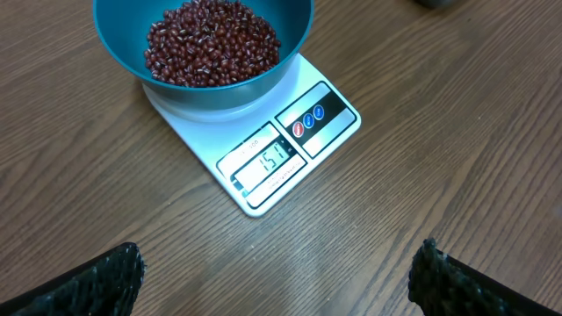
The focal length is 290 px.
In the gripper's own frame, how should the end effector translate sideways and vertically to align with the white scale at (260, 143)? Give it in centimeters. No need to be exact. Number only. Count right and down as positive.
[-2, 3]

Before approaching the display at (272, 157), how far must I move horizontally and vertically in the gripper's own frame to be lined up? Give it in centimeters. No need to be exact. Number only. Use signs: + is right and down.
[-1, 4]

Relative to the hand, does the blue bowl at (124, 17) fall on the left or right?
left

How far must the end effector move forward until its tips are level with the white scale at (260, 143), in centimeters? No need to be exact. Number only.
18

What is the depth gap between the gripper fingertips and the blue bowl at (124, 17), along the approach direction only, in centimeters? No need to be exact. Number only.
20

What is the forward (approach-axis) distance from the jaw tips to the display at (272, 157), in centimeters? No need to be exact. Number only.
17

